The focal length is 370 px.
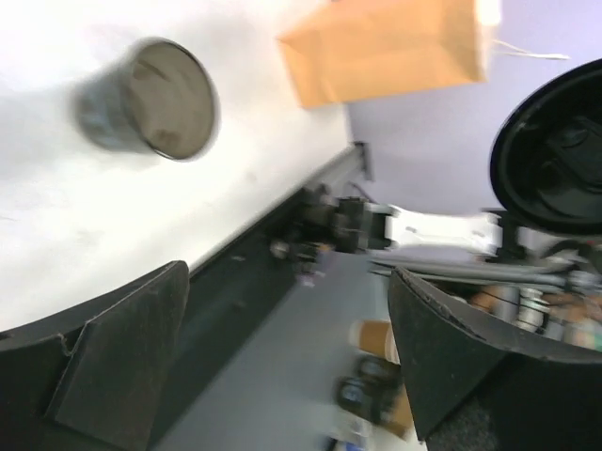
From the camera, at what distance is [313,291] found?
67.8 centimetres

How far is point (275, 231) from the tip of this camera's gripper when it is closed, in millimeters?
412

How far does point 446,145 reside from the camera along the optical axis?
743 millimetres

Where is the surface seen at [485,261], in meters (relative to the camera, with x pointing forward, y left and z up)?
(0.579, -0.294, -0.050)

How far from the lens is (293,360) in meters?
0.628

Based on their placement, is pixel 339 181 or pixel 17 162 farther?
pixel 339 181

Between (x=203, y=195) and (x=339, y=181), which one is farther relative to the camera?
(x=339, y=181)

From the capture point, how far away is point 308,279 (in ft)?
2.157

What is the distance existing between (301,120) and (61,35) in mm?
368

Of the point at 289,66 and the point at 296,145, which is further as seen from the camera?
the point at 296,145

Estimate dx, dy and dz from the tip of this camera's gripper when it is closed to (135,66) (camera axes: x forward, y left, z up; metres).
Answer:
(0.107, 0.109, 0.132)

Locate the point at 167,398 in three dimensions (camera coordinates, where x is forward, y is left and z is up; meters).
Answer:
(0.407, 0.145, -0.187)

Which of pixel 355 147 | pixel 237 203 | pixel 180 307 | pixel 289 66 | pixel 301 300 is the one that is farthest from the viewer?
pixel 355 147

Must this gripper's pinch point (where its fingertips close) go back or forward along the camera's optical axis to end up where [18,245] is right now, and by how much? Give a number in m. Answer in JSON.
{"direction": "forward", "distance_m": 0.130}

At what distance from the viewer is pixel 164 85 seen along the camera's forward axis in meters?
0.281

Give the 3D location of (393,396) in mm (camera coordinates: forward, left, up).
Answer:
(814, -210, -370)

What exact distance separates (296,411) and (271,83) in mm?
542

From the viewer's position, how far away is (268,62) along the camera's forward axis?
527 mm

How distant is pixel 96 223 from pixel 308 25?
1.326ft

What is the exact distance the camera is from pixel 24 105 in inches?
10.96

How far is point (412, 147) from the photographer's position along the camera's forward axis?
2.561 feet

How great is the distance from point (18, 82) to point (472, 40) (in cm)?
46.0

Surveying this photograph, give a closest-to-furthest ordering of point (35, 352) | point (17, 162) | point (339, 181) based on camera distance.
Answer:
point (35, 352) → point (17, 162) → point (339, 181)

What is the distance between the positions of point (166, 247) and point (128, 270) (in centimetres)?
4.8

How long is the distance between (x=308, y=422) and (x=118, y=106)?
63.8cm

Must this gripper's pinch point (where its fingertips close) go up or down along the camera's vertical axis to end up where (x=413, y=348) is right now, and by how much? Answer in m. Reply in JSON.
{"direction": "down", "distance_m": 0.019}

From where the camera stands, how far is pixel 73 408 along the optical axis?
76 mm
